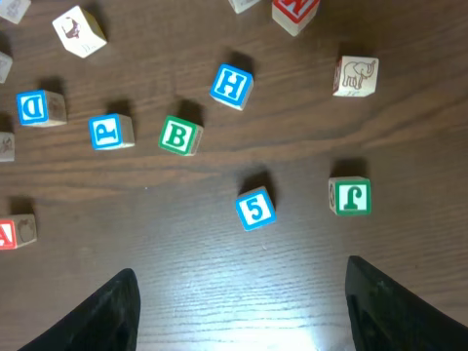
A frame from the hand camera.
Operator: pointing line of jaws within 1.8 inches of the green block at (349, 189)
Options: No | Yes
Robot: No
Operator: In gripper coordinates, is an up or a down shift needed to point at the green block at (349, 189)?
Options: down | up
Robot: down
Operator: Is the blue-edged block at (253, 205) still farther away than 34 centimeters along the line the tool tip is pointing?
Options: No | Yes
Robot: No
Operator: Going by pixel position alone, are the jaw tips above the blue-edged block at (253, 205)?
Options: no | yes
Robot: no
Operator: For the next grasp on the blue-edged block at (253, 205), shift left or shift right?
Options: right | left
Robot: right
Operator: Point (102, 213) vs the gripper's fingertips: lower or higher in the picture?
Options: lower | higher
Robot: higher
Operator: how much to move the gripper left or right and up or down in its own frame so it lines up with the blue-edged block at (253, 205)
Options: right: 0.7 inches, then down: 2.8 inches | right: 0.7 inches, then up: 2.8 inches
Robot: right: 0.7 inches, then down: 2.8 inches
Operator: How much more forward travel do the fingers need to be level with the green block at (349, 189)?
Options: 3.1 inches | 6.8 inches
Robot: 6.8 inches
